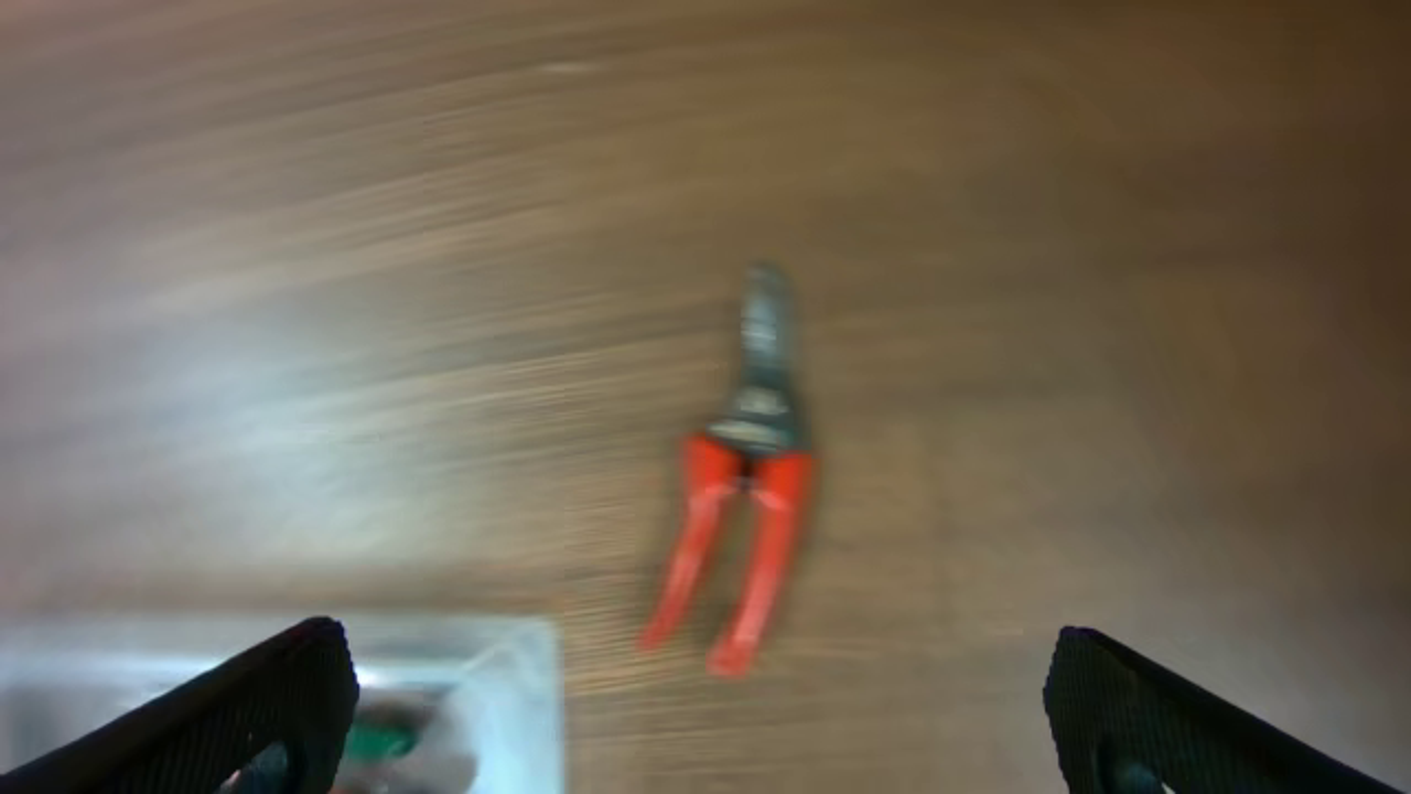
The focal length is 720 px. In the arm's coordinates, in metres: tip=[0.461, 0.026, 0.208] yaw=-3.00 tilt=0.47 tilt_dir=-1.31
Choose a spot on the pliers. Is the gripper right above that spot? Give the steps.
Pliers: at (746, 455)
Where the gripper would land: (731, 494)
Error right in the image ≈ 0.006 m
Error up in the image ≈ 0.017 m
Image right, in the arm's axes = (cos(yaw), sin(yaw)) = (cos(-3.00), sin(-3.00)) = (-0.990, -0.141)
Image up, in the arm's axes = (-sin(yaw), cos(yaw)) = (0.141, -0.990)
Move = error right * image right + error up * image up = 0.006 * (-0.990, -0.141) + 0.017 * (0.141, -0.990) = (-0.004, -0.018) m
Goal = tip + move = (0.461, 0.026) + (-0.004, -0.018) = (0.457, 0.008) m
Length of the move = sqrt((-0.004)^2 + (-0.018)^2) = 0.018 m
Lined up (within 0.02 m)? 0.018 < 0.02, so yes
